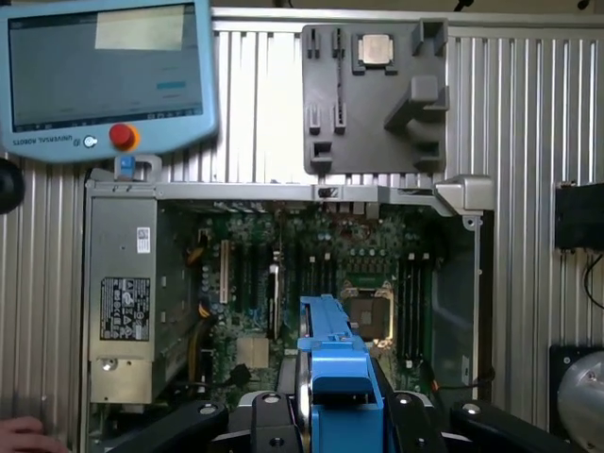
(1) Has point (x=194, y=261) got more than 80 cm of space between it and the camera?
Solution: no
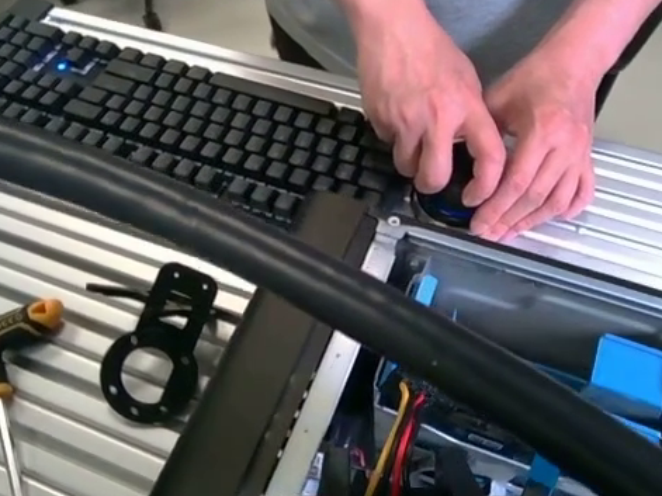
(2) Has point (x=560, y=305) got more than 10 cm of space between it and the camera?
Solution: yes
